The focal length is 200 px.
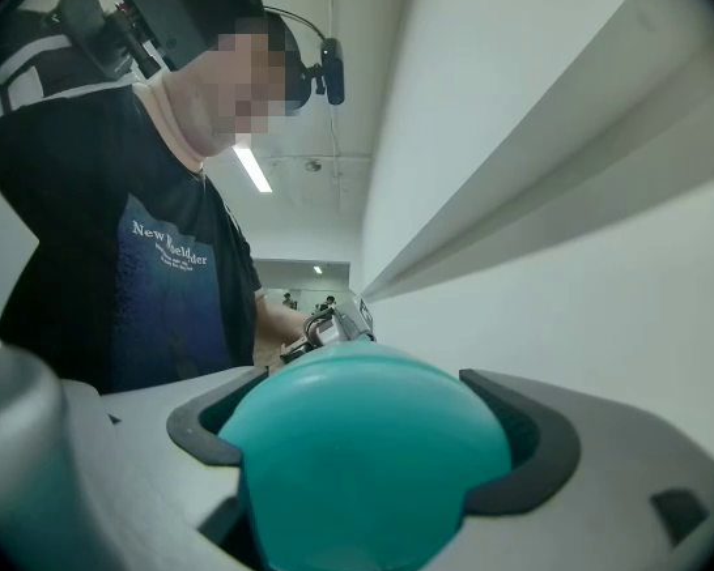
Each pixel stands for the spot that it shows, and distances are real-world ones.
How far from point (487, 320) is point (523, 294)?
155 mm

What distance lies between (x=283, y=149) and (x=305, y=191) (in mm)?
956

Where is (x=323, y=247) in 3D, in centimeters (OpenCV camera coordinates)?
(-63.1, -71.6, 365.1)

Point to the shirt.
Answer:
(161,247)

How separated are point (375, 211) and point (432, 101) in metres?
1.245

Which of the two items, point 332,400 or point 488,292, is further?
point 488,292

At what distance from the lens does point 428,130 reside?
533 mm

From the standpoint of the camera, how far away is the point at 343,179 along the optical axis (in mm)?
2655

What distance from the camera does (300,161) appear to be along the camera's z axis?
2418 mm

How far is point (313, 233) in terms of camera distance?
3688 mm

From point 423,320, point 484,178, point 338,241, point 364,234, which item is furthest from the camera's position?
point 338,241

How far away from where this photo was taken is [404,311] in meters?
1.333

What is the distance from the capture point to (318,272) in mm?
7429

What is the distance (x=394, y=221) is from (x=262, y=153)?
2405 mm

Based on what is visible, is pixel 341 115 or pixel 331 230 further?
pixel 331 230

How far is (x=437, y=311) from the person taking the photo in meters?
0.844

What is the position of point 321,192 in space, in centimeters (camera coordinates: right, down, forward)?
(-63.2, -161.9, 320.8)

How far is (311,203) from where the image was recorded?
3537 millimetres
